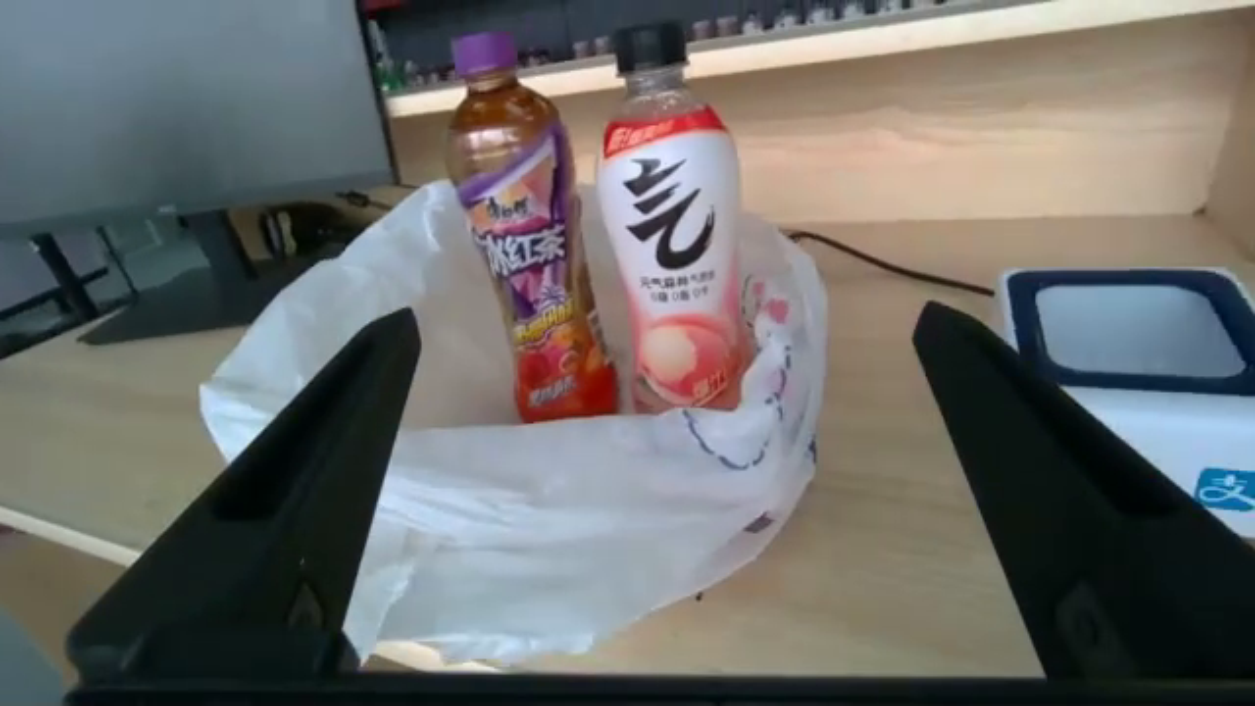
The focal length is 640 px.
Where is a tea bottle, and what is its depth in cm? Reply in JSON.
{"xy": [524, 255], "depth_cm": 33.0}
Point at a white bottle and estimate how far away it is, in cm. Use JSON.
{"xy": [675, 234], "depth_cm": 28.4}
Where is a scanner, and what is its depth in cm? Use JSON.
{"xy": [1136, 363], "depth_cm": 26.9}
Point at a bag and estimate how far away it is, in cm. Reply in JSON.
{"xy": [569, 530], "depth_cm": 22.8}
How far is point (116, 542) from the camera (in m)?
0.382
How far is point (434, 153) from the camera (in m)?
0.751
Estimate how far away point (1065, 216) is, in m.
0.546
